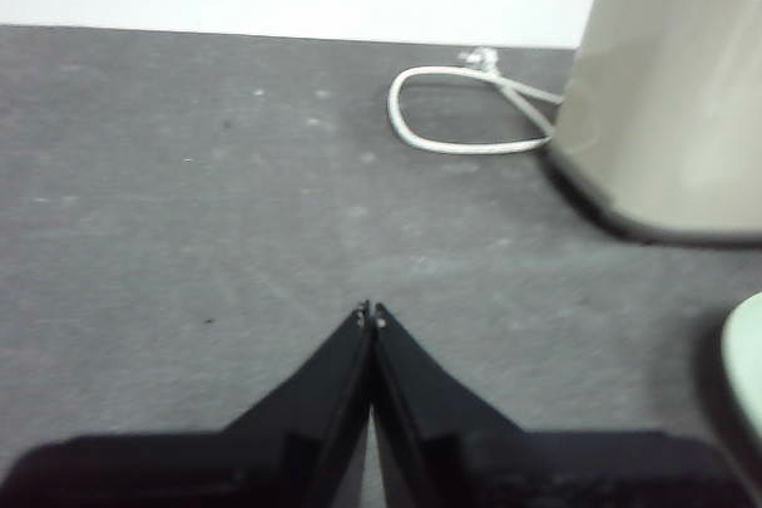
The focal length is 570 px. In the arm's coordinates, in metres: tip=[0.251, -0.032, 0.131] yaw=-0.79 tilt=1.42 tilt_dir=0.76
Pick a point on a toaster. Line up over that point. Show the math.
Toaster: at (667, 94)
Going straight down, the gripper lands: below the image
Gap right in the image ~ 0.183 m
Gap up in the image ~ 0.236 m
Image right, in the arm's axes = (cos(yaw), sin(yaw)) = (cos(-0.79), sin(-0.79)) = (0.704, -0.710)
Image up, in the arm's axes = (-sin(yaw), cos(yaw)) = (0.710, 0.704)
Move = gap right * image right + gap up * image up = 0.183 * (0.704, -0.710) + 0.236 * (0.710, 0.704) = (0.296, 0.036) m
New position = tip + move = (0.251, -0.032) + (0.296, 0.036) = (0.547, 0.004) m
Length of the move = sqrt(0.296**2 + 0.036**2) = 0.298 m
Lined up before the move (within 0.02 m)? 0.298 >= 0.02, so no
